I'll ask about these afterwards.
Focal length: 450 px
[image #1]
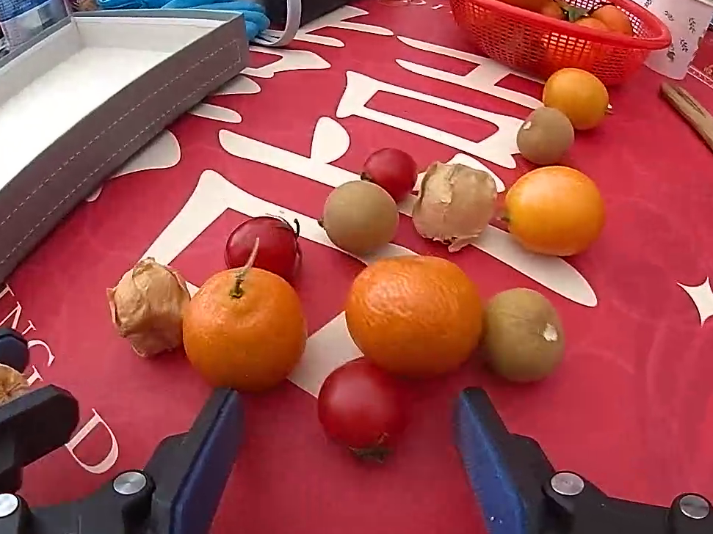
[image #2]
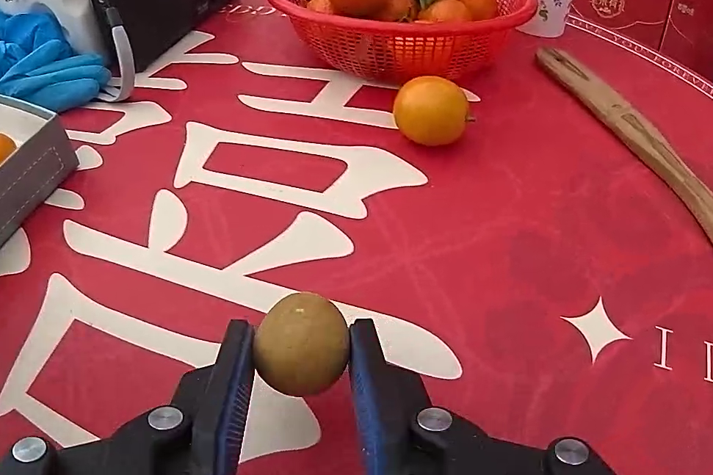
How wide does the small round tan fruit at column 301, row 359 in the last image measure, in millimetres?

24

